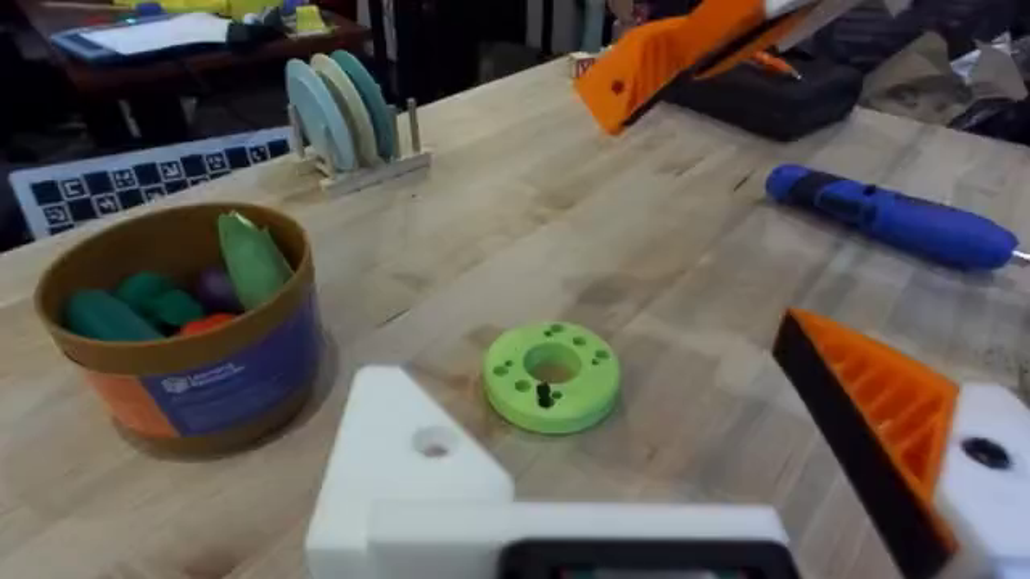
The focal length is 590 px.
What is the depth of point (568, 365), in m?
0.398
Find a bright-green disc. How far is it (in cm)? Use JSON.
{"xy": [551, 373], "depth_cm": 39.4}
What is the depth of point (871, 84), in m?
1.339
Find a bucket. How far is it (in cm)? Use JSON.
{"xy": [185, 340], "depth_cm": 28.1}
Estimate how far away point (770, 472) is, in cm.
34.1
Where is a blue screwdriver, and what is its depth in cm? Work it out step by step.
Pixel: (894, 217)
Endpoints: (883, 243), (897, 192)
Apparent size = √((897 − 883)² + (243 − 192)²) = 53 px
Physical size ≈ 4.6 cm
Depth = focal length × physical size / apparent size = 590 × 4.6 / 53 = 51.2 cm
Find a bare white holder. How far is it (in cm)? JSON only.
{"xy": [411, 459], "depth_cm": 10.6}
